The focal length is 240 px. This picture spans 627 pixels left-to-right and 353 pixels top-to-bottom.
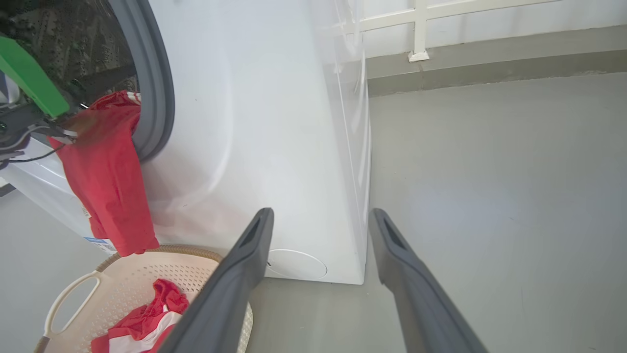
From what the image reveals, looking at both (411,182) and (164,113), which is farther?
(411,182)

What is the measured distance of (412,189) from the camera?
0.538 m

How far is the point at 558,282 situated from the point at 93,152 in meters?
0.638

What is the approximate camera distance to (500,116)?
2.112 feet

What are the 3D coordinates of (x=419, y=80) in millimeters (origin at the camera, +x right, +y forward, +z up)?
(364, 821, 332)

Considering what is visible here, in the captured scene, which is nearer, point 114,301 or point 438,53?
point 114,301

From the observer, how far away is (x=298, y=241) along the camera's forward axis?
31.9 cm

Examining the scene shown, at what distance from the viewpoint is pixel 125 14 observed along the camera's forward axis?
173 millimetres

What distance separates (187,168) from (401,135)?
580 millimetres

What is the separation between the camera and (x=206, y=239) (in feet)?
1.199

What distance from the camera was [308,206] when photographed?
10.25 inches

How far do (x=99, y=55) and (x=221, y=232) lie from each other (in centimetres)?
47.8

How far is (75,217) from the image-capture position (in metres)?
0.408

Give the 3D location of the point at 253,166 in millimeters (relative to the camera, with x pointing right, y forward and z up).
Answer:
(-60, 235, 9)

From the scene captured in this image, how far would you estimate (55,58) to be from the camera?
1.289 feet

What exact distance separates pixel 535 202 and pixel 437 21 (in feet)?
2.482

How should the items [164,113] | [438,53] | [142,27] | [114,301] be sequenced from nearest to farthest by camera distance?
[142,27]
[164,113]
[114,301]
[438,53]
